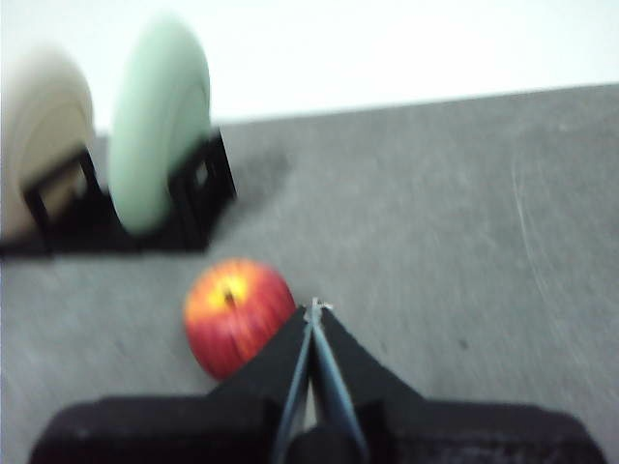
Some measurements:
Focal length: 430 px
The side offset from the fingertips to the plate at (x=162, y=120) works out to one hundred twenty-three millimetres left.
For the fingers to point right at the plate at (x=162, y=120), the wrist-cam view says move up.
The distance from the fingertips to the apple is one hundred thirty-seven millimetres.
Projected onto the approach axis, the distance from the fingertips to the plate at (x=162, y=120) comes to two hundred forty-three millimetres.
